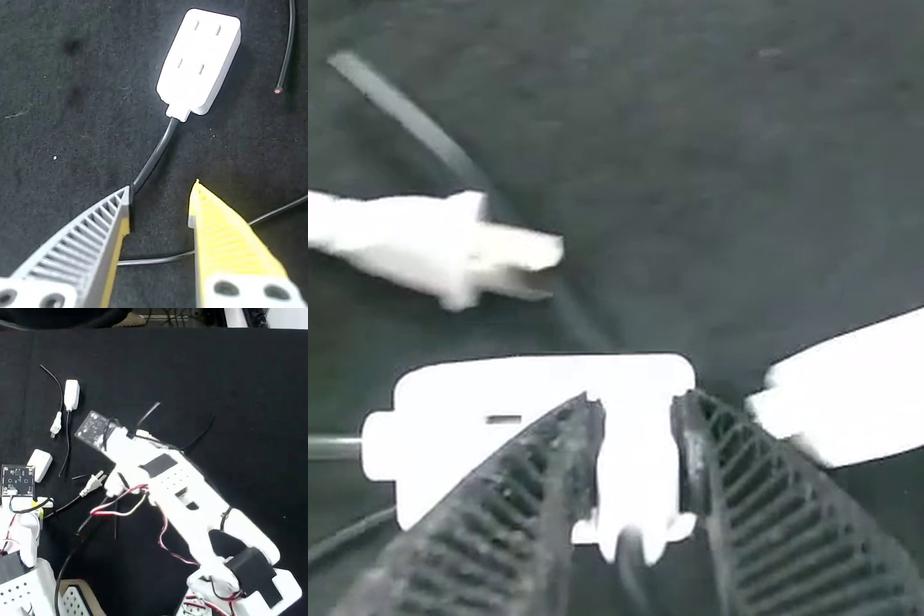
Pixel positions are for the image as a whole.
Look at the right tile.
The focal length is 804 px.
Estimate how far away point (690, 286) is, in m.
0.17
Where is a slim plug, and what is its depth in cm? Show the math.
Location: (404, 233)
Edge pixels: (311, 248), (561, 251)
Span in pixels = sqrt((561 - 311)^2 + (251 - 248)^2) = 250 px
True span: about 5.0 cm
Distance = focal length * true span / span in pixels = 804 * 5.0 / 250 = 16.1 cm
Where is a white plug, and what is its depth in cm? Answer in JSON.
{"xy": [639, 474], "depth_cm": 12.2}
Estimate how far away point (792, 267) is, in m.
0.18
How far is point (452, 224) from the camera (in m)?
0.15
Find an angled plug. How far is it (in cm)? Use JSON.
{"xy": [919, 378], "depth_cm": 15.8}
